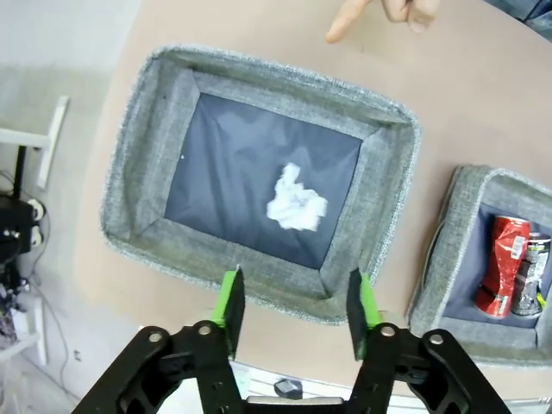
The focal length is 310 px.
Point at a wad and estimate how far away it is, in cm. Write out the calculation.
Location: (297, 198)
Edge pixels: (274, 189), (325, 213)
Apparent size = sqrt((325 - 274)**2 + (213 - 189)**2) = 56 px
Actual size ~ 6.4 cm
Distance = focal length * actual size / apparent size = 310 * 6.4 / 56 = 35.4 cm
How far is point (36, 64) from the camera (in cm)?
128.6
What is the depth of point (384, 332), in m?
0.102
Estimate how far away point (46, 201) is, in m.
1.327
